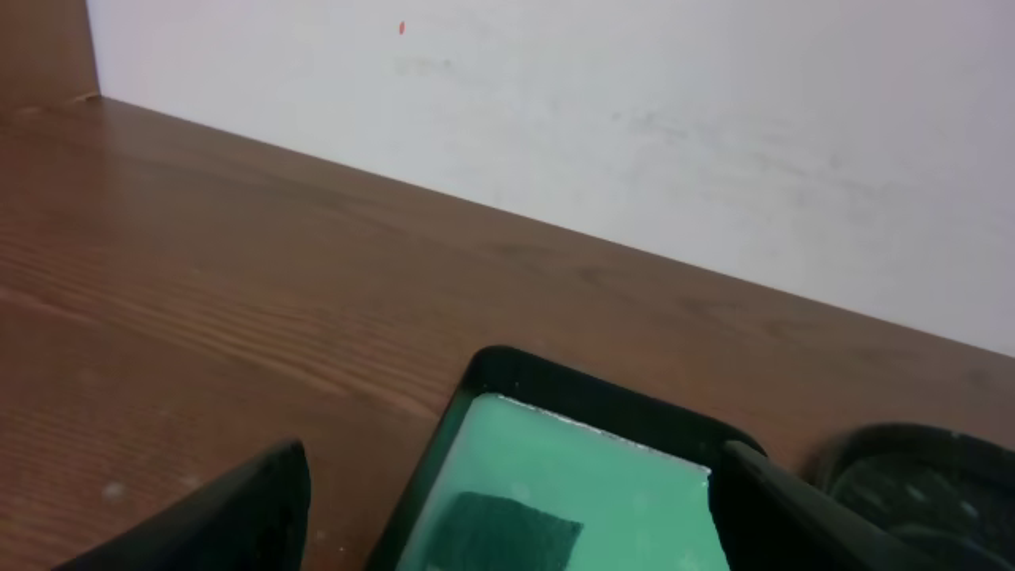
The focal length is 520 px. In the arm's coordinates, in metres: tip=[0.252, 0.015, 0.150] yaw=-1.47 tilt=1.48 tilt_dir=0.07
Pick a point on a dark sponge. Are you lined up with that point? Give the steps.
Dark sponge: pixel (500, 532)
Spot straight below the gripper: below the image
Gap right in the image ≈ 0.031 m
Gap up in the image ≈ 0.076 m
Image right, in the arm's axes = (cos(yaw), sin(yaw)) = (cos(-1.47), sin(-1.47)) = (0.101, -0.995)
Image up, in the arm's axes = (-sin(yaw), cos(yaw)) = (0.995, 0.101)
Move = gap right × image right + gap up × image up = 0.031 × (0.101, -0.995) + 0.076 × (0.995, 0.101) = (0.079, -0.023) m
Target = tip + move = (0.252, 0.015) + (0.079, -0.023) = (0.331, -0.008) m
Distance to move = √(0.079² + (-0.023)²) = 0.082 m
Lined up (within 0.02 m)? 0.082 ≥ 0.02, so no
